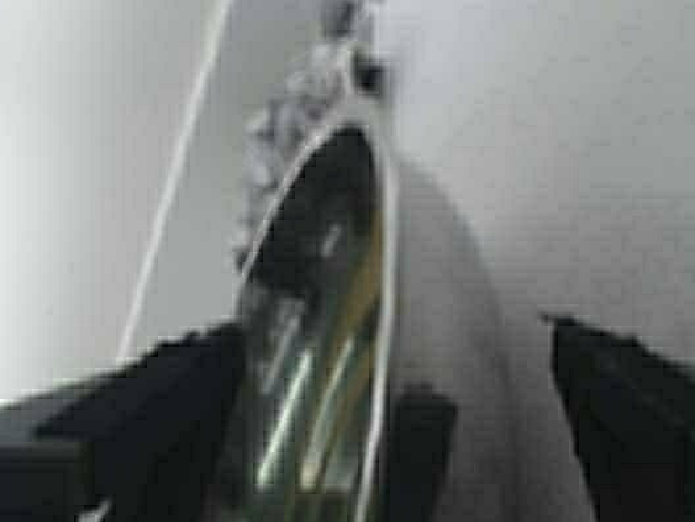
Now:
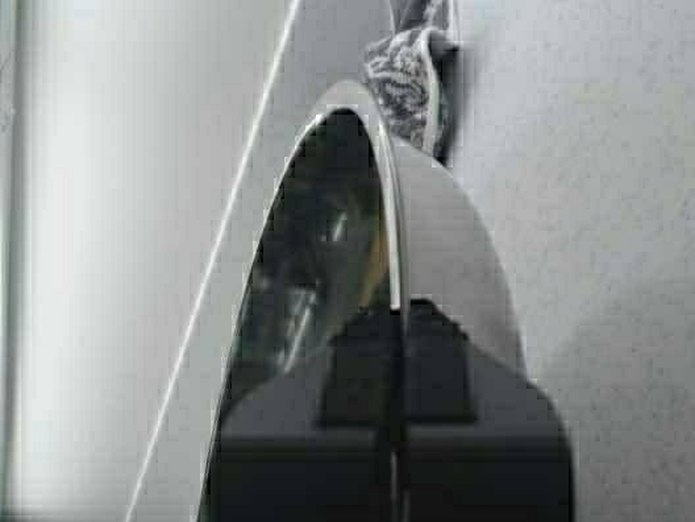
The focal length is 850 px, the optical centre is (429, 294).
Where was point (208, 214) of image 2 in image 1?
[136, 232]
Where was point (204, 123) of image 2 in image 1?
[128, 139]
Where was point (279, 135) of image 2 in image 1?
[205, 152]
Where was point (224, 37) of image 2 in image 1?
[146, 52]
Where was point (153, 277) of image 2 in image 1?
[81, 297]
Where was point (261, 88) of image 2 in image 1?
[185, 104]
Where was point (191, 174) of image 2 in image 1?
[117, 192]
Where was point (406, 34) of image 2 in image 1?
[325, 50]
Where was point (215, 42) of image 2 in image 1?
[136, 57]
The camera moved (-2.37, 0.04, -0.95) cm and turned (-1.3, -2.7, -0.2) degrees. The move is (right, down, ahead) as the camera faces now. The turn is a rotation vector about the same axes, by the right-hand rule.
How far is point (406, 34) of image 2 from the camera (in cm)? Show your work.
Match in image 1: (325, 50)
Lens distortion: small
With the camera's turn undone = (325, 50) rotated by (1.3, 2.7, 0.2) degrees = (366, 30)
Shift in x = 366 - 406 = -40 px
Pixels from centre = 366 - 429 = -63 px
Depth = (focal length * move right - pixels from centre * move ahead) / shift = (850 * (-2.37) - (-63) * (-0.95)) / (-40) = (-2014.5 - 59.85) / (-40) = -2074.35 / (-40) = 51.9 cm
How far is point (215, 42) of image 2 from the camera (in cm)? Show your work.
Match in image 1: (136, 57)
Lens distortion: small
With the camera's turn undone = (136, 57) rotated by (1.3, 2.7, 0.2) degrees = (179, 39)
Shift in x = 179 - 215 = -36 px
Pixels from centre = 179 - 429 = -250 px
Depth = (focal length * move right - pixels from centre * move ahead) / shift = (850 * (-2.37) - (-250) * (-0.95)) / (-36) = (-2014.5 - 237.5) / (-36) = -2252 / (-36) = 62.6 cm
